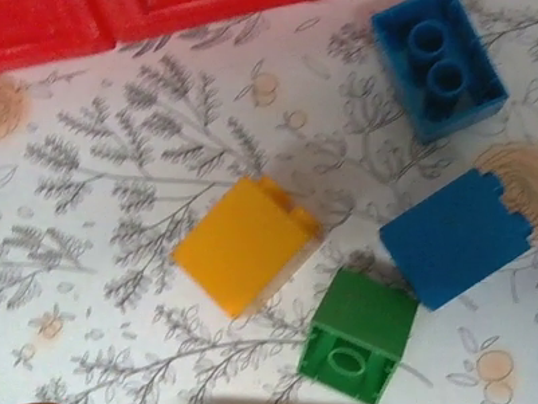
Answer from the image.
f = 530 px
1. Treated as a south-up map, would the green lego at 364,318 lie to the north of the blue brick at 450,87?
yes
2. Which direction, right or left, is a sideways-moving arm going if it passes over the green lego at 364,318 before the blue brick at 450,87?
right
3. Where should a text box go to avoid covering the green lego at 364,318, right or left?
left
